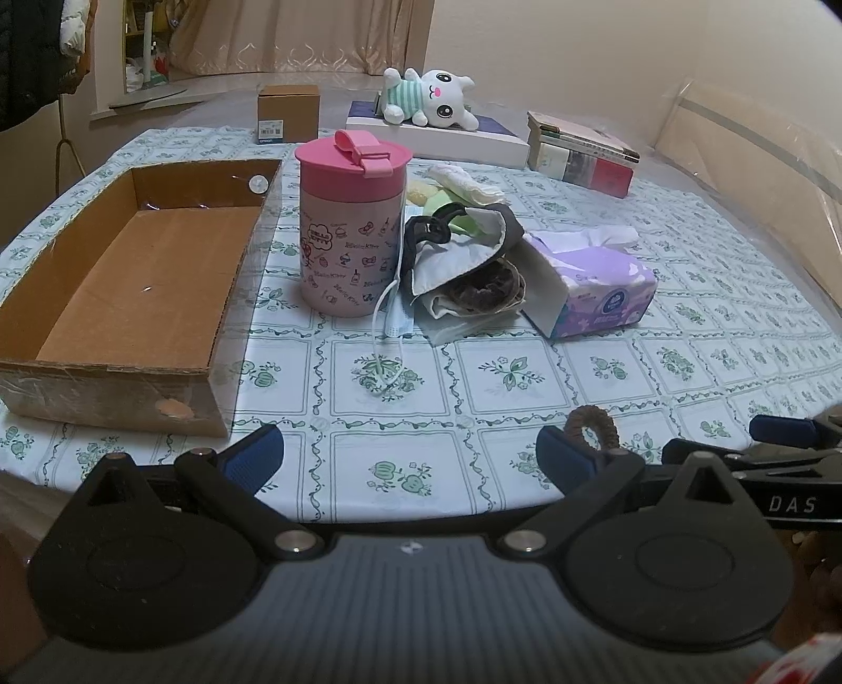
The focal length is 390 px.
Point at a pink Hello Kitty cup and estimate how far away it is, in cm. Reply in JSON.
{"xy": [352, 174], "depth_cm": 25.5}
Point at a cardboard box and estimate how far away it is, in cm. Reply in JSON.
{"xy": [288, 110], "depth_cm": 64.4}
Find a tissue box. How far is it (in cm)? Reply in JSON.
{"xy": [589, 288], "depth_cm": 31.3}
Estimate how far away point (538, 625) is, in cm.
4.0
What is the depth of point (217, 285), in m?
0.338
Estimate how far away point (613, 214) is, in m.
0.630
